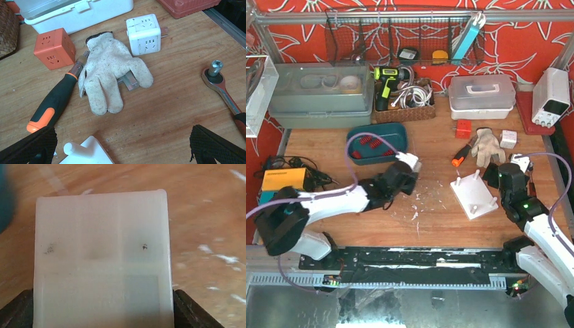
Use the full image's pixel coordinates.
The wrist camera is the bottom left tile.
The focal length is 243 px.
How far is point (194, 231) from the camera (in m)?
0.215
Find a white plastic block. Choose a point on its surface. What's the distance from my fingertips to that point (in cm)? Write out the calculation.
Where the fingertips would meet: pixel (103, 301), depth: about 9.5 cm
White plastic block: pixel (103, 269), depth: about 8.4 cm
Ahead = object depth - fingertip depth = 8.4 - 9.5 = -1.1 cm
Right of the fingertips: about 0.0 cm
Down from the fingertips: about -1.5 cm
Total distance = sqrt(ahead^2 + right^2 + down^2) = sqrt((-1.1)^2 + 0.0^2 + (-1.5)^2) = 1.9 cm
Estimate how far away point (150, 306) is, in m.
0.081
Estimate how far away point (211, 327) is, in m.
0.062
